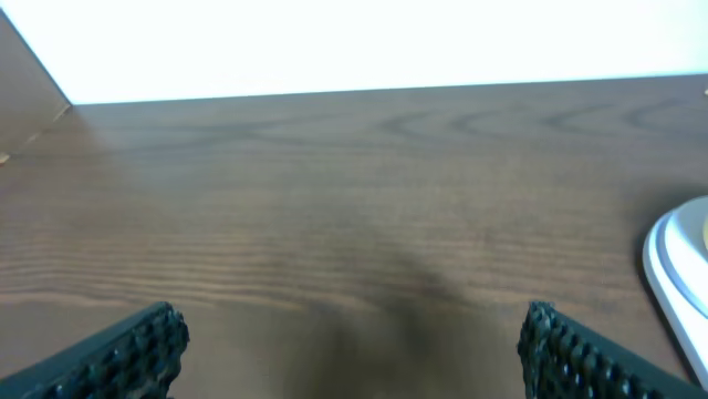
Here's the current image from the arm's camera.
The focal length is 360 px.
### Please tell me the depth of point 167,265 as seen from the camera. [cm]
32.5 cm

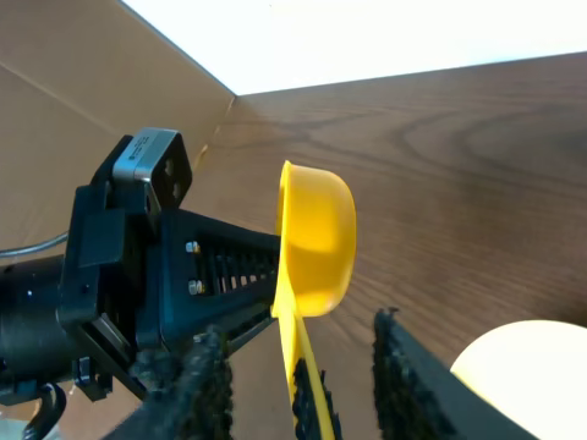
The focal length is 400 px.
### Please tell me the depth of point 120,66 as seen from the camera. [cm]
77.1 cm

